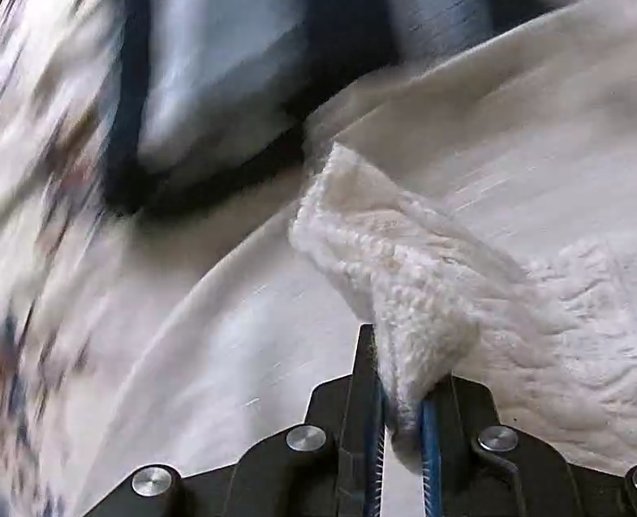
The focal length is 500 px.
Could you estimate how far the spot at [629, 202] is from the camera? (in mm)
Answer: It's about 113 millimeters away.
Find a patterned cloth and give the pixel. Answer N/A if you can't see it.
Answer: [23, 115]
Measure how far the spot at [355, 448] and the spot at [544, 464] are from each other. (in mm)
Answer: Straight line: 29 millimeters.
